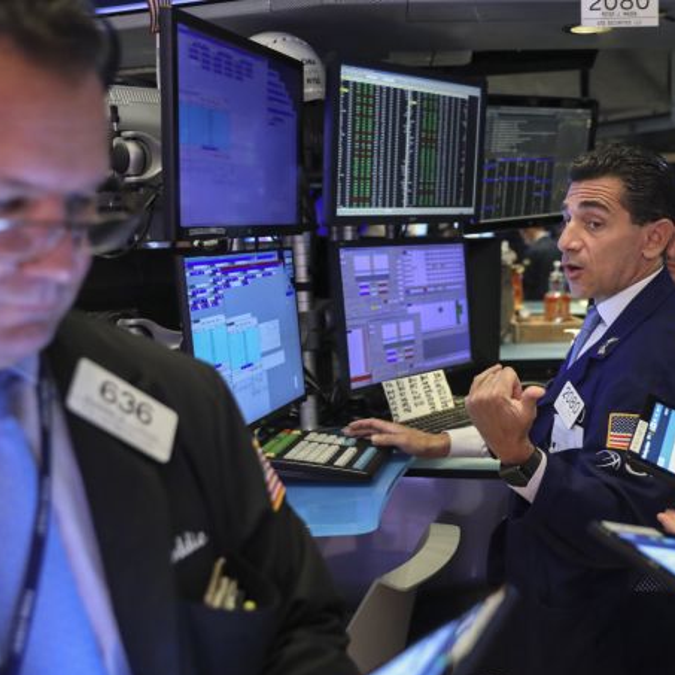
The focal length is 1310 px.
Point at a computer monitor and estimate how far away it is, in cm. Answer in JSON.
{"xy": [228, 133], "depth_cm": 194.5}
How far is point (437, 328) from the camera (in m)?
2.57
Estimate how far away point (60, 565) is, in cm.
107.8
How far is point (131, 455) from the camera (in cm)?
113.5
